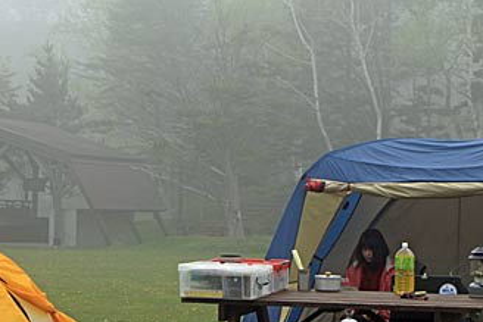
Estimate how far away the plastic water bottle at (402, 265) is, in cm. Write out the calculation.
Opposite edges: (404, 241), (402, 296)
Actual size ≈ 36.9 cm
Size in the image = sqrt((404 - 402)^2 + (296 - 241)^2) = 55 px
Focal length ≈ 1120 px
Depth = focal length * actual size / size in the image = 1120 * 36.9 / 55 = 751.4 cm
